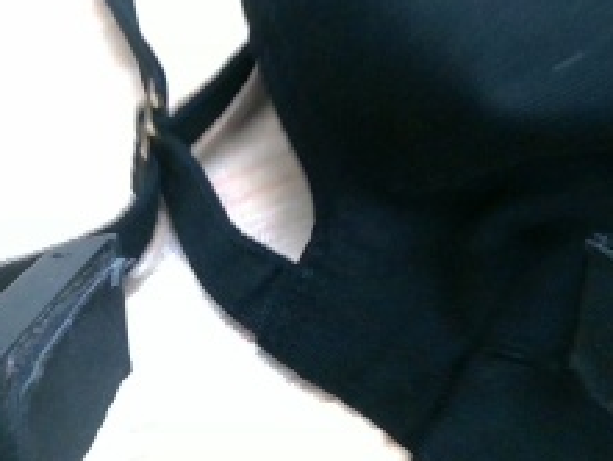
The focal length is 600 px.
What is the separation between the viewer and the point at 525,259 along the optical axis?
140 mm

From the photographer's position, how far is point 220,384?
13.2 centimetres

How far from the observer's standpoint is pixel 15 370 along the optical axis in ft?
0.217

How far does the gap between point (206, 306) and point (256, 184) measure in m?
0.037

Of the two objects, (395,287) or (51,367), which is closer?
(51,367)

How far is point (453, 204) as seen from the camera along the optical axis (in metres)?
0.143

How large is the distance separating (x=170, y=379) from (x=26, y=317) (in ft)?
0.212

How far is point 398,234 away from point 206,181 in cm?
4.8

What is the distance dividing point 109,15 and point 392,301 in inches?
4.50

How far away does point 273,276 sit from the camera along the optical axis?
0.137m

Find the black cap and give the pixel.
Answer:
[586, 137]

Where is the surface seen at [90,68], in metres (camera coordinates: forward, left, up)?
(0.165, 0.060, 0.045)

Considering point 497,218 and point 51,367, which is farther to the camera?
point 497,218

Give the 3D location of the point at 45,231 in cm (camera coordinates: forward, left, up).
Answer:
(14.4, 6.3, 0.0)

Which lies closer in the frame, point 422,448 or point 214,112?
point 422,448

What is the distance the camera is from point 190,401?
0.134 meters

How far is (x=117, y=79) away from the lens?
165mm

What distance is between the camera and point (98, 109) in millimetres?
160
